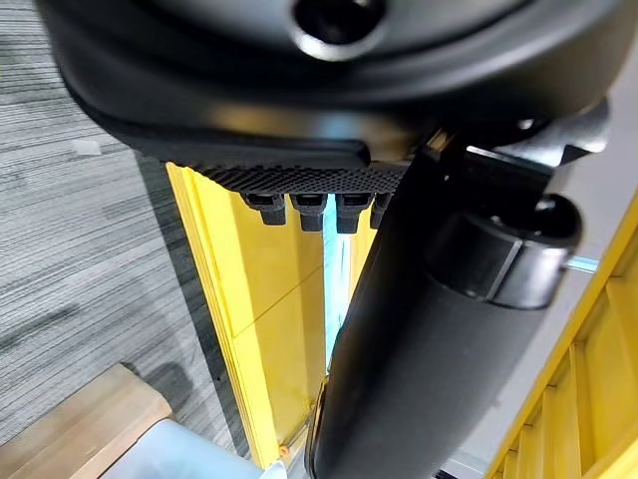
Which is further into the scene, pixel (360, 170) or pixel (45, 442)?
pixel (45, 442)

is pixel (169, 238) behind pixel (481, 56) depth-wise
yes

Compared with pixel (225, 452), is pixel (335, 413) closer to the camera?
yes

